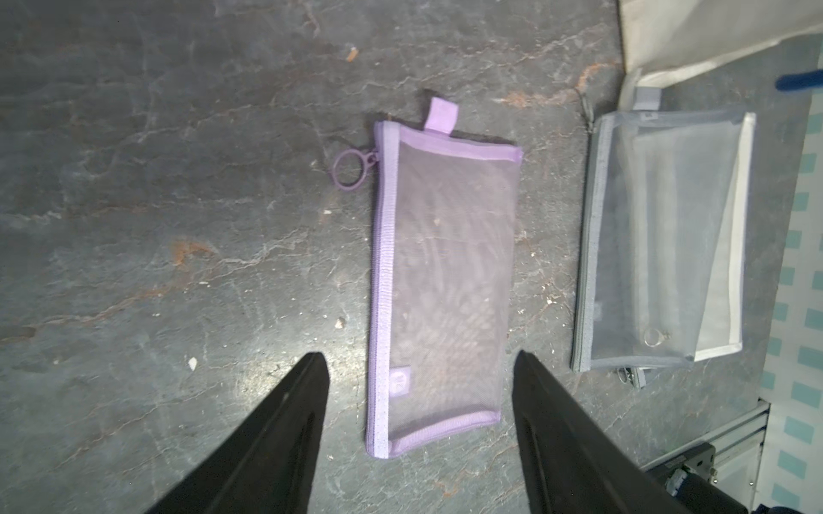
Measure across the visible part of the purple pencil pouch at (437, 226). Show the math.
True span ≈ 23.3 cm
Endpoints: (429, 112), (454, 433)
Span in pixels = √((454 − 429)² + (433 − 112)²) = 322 px
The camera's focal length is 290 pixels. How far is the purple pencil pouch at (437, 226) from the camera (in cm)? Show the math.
Distance from the camera = focal length × true span ÷ span in pixels = 290 × 23.3 ÷ 322 = 21.0 cm
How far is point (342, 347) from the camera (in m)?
0.193
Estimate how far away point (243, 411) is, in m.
0.172
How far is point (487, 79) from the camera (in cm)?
21.5
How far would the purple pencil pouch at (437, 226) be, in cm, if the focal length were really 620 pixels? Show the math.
Distance from the camera = focal length × true span ÷ span in pixels = 620 × 23.3 ÷ 322 = 44.9 cm
